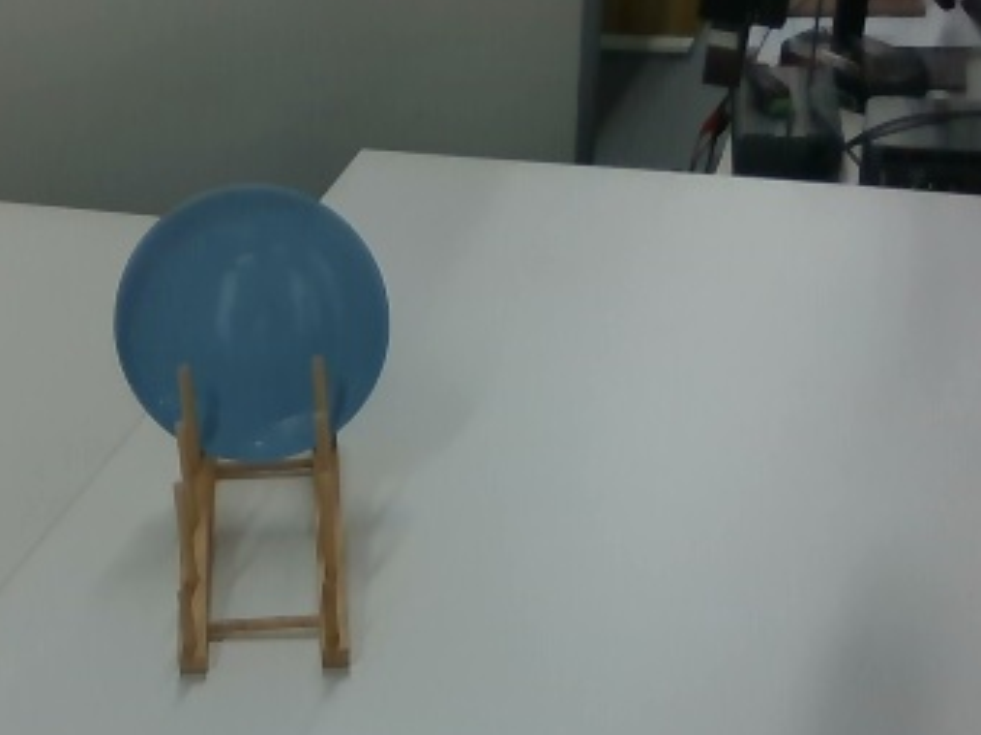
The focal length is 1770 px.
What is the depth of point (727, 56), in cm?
100.7
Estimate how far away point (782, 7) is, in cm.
107.5
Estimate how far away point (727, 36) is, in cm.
99.9
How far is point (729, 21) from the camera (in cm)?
97.6
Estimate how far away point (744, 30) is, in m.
1.00
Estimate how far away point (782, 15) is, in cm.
107.8
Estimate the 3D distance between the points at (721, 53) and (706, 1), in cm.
4.0
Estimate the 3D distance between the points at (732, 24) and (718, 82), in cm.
5.2
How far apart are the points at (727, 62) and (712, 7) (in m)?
0.04
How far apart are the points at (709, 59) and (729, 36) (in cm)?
1.8
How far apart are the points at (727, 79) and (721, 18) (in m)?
0.05
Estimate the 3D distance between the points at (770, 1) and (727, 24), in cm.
11.9
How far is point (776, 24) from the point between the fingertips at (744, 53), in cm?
4.5
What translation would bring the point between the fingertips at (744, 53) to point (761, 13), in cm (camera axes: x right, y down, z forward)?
1.8, -3.3, 2.5
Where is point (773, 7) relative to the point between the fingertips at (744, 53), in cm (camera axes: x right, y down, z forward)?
2.3, -3.5, 1.9
